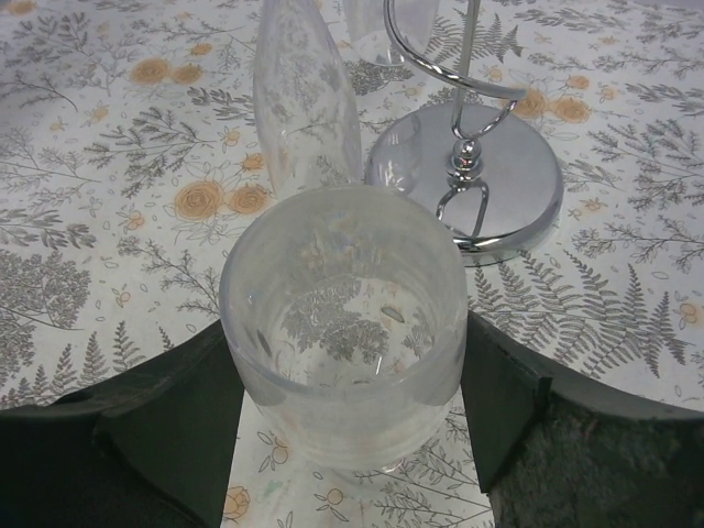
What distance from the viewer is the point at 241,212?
0.335 metres

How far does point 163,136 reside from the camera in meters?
0.381

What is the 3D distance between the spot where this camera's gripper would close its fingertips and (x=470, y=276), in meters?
0.170

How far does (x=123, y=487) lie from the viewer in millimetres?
69

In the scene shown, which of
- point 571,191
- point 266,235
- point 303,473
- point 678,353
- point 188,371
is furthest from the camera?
point 571,191

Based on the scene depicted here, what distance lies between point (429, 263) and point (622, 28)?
0.437 metres

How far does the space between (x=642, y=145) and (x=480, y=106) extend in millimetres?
135

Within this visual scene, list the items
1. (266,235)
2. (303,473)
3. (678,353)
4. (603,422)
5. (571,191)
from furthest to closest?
(571,191), (678,353), (303,473), (266,235), (603,422)

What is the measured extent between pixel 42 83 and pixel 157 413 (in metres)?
0.495

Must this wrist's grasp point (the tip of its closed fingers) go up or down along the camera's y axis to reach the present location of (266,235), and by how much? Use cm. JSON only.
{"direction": "up", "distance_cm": 2.8}

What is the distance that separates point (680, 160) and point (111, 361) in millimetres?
446

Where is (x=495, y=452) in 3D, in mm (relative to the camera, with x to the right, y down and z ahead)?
(35, 46, 107)

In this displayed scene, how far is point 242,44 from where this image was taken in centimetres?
43.8

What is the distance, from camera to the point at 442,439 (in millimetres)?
249

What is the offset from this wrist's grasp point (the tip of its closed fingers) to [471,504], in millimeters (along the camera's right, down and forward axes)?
(64, 110, 83)

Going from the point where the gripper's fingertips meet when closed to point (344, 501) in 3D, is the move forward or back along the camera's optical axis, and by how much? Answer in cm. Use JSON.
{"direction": "forward", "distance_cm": 8.8}

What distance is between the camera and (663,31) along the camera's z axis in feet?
1.343

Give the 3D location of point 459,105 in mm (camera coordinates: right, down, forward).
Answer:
(64, -101, 265)

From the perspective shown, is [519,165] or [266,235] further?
[519,165]

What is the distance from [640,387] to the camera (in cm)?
25.6

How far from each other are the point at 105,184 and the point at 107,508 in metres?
0.354

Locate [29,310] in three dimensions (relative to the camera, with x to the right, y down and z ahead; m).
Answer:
(-0.235, 0.030, 0.306)

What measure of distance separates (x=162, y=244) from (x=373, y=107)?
21.3 centimetres

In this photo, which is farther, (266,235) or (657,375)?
(657,375)

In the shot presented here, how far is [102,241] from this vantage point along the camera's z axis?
33.0cm

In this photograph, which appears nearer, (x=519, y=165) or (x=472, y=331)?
(x=472, y=331)

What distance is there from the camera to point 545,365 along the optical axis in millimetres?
97
